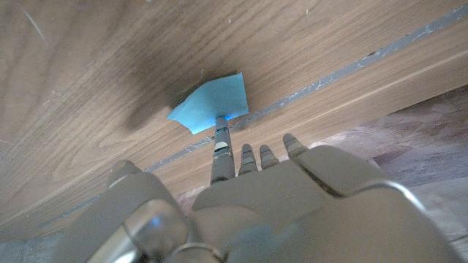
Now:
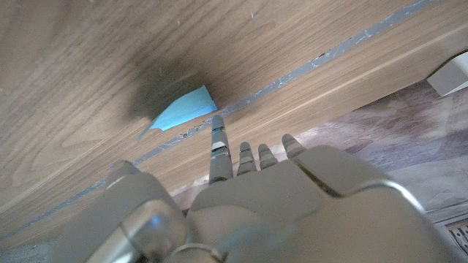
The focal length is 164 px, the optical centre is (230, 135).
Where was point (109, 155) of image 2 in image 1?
[139, 155]
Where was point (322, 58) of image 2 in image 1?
[371, 57]
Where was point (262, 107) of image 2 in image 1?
[295, 109]
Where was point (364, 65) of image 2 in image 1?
[415, 65]
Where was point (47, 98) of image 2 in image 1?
[93, 100]
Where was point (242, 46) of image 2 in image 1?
[289, 45]
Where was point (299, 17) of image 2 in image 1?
[357, 11]
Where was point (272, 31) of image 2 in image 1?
[324, 28]
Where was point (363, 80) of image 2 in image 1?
[409, 81]
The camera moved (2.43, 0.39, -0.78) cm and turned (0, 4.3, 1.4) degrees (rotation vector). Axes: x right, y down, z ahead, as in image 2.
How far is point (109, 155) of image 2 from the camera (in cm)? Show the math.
Match in image 1: (139, 155)
Lens distortion: small
Without the rotation = (139, 155) rotated by (0, -4.3, -1.4) degrees = (123, 158)
Parallax in x = 123 − 109 = 14 px
Pixels from centre = 123 − 230 = -107 px
Depth = (focal length × move right − pixels from centre × move ahead) / parallax = (164 × 2.43 − (-107) × (-0.78)) / 14 = (398.52 − 83.46) / 14 = 315.06 / 14 = 22.5 cm
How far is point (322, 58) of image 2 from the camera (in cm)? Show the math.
Match in image 1: (371, 57)
Lens distortion: small, but non-square pixels can throw off triangulation
Estimated depth ≈ 18.5 cm
